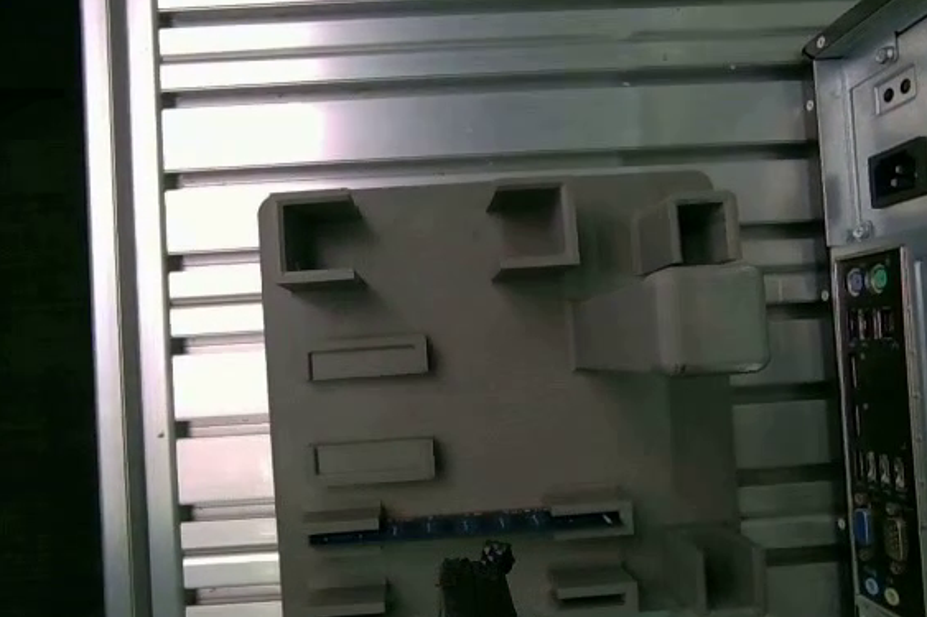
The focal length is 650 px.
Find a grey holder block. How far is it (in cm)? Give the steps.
Location: (690, 229)
Endpoints: (633, 238), (738, 223)
Span in the image = √((738 − 633)² + (238 − 223)²) = 106 px
Real span ≈ 4.6 cm
Depth = focal length × real span ÷ span in the image = 650 × 4.6 ÷ 106 = 28.2 cm
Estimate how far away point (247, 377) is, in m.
0.309
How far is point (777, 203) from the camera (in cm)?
31.7
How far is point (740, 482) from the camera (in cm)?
31.4
